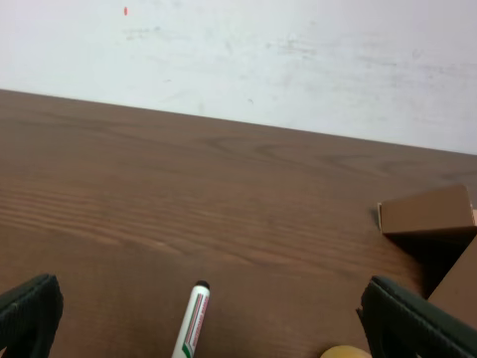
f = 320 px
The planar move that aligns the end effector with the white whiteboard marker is 0.6 cm to the left and 13.3 cm down.
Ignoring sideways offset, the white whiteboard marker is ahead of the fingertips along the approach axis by 12.9 cm.
